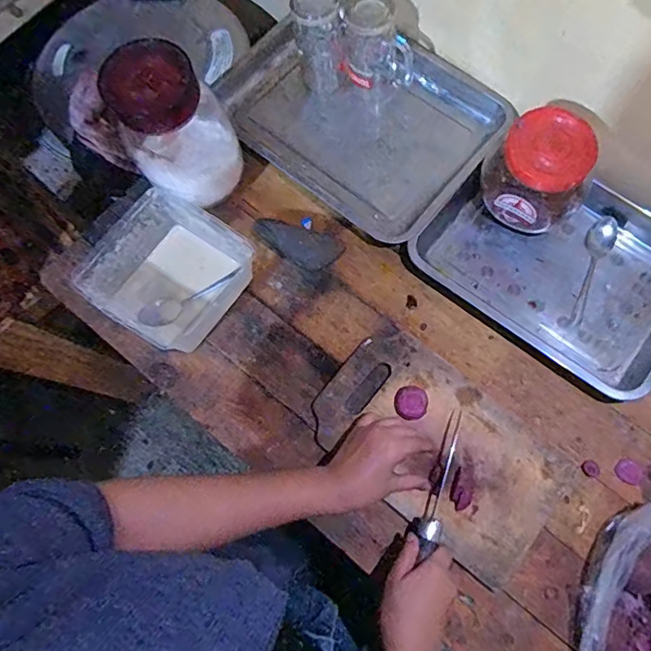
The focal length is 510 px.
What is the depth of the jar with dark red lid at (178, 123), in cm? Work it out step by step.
Edge pixels: (129, 41), (213, 204)
True size parallel to the image plane ≈ 23.1 cm
Size in the image = √((213 - 129)² + (204 - 41)²) = 183 px
Depth = focal length · true size / size in the image = 510 · 23.1 / 183 = 64.4 cm
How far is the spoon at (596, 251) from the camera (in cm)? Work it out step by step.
Edge pixels: (614, 216), (567, 324)
True size parallel to the image plane ≈ 15.6 cm
Size in the image = √((614 - 567)² + (324 - 216)²) = 118 px
Depth = focal length · true size / size in the image = 510 · 15.6 / 118 = 67.4 cm
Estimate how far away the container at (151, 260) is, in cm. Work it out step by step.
Edge pixels: (111, 226), (225, 314)
True size parallel to the image plane ≈ 18.7 cm
Size in the image = √((225 - 111)² + (314 - 226)²) = 144 px
Depth = focal length · true size / size in the image = 510 · 18.7 / 144 = 66.2 cm
